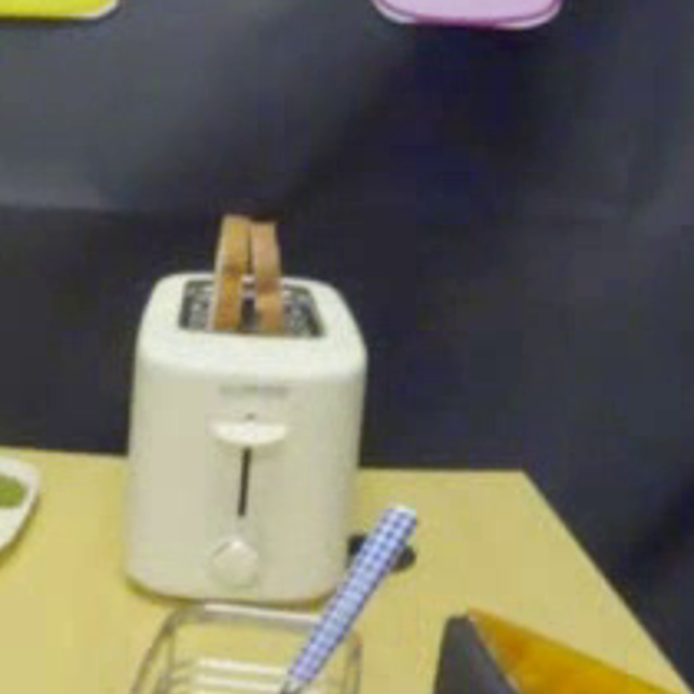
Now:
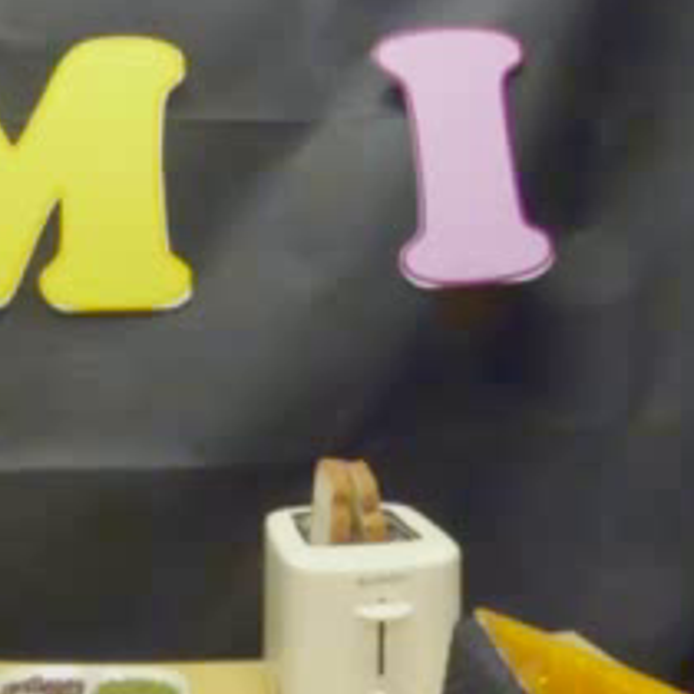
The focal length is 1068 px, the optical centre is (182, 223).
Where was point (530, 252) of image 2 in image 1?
out of view
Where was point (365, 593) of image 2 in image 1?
[231, 406]
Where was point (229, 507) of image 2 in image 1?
[128, 263]
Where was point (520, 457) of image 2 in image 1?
[491, 241]
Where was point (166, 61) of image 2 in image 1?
out of view
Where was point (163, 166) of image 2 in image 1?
out of view
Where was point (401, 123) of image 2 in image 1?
out of view
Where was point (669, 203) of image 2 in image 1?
out of view
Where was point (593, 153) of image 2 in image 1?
out of view
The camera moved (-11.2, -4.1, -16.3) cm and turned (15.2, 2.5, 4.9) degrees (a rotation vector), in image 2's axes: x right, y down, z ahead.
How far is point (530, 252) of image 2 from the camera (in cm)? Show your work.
In image 1: out of view, so can't triangulate
Depth by eye ≈ 106.6 cm
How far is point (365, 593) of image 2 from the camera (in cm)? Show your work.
In image 1: (231, 406)
Lens distortion: too large to triangulate
Depth by eye ≈ 64.9 cm
